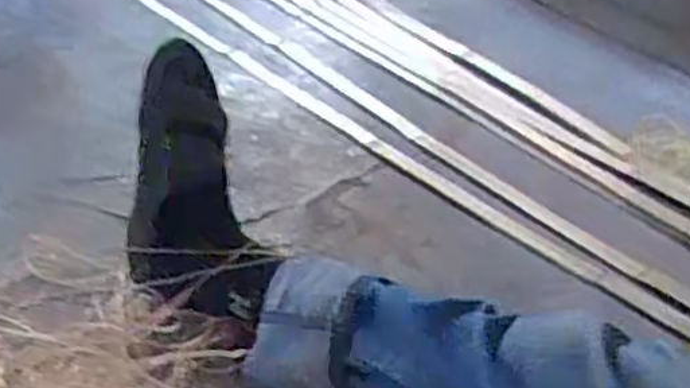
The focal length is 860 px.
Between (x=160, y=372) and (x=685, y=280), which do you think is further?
(x=685, y=280)

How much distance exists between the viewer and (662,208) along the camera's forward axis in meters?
0.976

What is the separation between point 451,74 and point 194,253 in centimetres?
63.4

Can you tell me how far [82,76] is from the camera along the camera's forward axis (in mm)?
1387

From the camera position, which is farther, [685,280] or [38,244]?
[38,244]

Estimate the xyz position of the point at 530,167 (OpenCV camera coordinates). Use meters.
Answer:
(0.237, -0.033, 1.085)

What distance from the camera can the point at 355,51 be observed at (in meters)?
1.419

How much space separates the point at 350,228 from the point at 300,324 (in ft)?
0.960

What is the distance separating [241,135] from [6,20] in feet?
1.593

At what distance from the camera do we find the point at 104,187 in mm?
1109

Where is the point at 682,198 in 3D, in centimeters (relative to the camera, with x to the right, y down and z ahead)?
(40.4, 0.5, 99.9)

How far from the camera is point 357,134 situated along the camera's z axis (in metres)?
1.197

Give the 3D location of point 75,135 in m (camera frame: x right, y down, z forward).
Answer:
(-0.388, -0.081, 1.332)

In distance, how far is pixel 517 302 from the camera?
0.863 meters

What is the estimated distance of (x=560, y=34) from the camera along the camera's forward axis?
1.619 meters

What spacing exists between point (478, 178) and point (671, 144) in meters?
0.261

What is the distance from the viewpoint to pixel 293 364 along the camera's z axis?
2.419ft

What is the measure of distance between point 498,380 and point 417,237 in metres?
0.387

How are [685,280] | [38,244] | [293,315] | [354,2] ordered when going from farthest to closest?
[354,2], [38,244], [685,280], [293,315]

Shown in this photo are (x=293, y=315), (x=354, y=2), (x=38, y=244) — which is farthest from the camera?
(x=354, y=2)

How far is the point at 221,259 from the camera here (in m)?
0.824

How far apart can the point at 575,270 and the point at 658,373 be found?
1.205ft

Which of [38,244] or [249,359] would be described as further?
[38,244]
